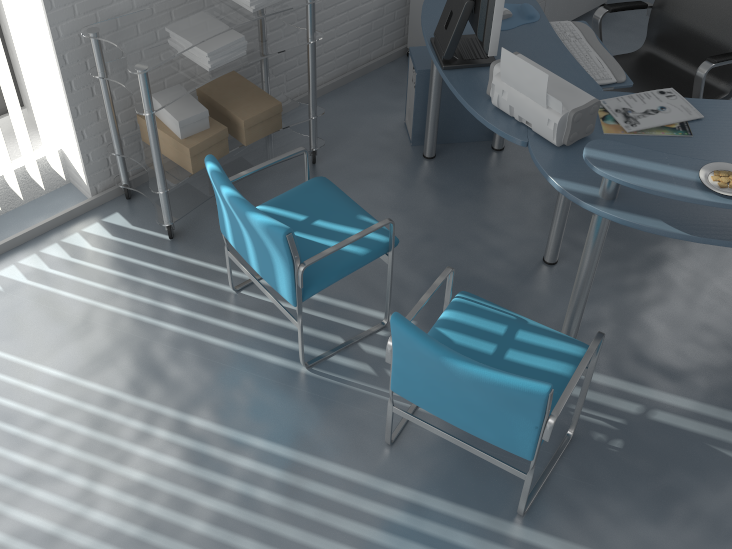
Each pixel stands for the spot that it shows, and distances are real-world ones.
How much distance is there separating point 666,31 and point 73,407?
2997 millimetres

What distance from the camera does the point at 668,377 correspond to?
3297mm

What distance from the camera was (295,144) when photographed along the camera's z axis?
4.06 m

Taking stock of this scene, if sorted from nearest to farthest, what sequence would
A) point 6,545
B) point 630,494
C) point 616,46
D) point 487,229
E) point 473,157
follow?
point 6,545 → point 630,494 → point 487,229 → point 473,157 → point 616,46

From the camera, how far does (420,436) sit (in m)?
3.08

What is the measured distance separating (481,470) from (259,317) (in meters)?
1.05

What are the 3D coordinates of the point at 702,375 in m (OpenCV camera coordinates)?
(1.23, 0.37, 3.31)

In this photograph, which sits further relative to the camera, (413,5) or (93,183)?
(413,5)

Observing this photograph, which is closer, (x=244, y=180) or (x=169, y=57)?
(x=169, y=57)

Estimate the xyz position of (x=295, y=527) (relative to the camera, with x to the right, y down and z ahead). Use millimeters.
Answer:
(-225, 804, 2820)

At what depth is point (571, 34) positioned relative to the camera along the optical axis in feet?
11.9

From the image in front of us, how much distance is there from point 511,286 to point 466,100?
0.82m

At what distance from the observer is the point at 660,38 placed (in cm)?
409

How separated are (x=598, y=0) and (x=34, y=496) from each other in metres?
4.03

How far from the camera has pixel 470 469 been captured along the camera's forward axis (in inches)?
118

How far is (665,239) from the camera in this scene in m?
3.83

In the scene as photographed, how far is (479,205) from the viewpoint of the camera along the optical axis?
3.96 m

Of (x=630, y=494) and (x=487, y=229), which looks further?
(x=487, y=229)

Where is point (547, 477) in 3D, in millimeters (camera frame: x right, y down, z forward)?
(600, 672, 2973)

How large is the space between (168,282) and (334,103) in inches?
57.0

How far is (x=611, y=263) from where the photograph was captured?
12.2 ft

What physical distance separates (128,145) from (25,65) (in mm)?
521

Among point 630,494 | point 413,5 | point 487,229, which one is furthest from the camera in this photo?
point 413,5
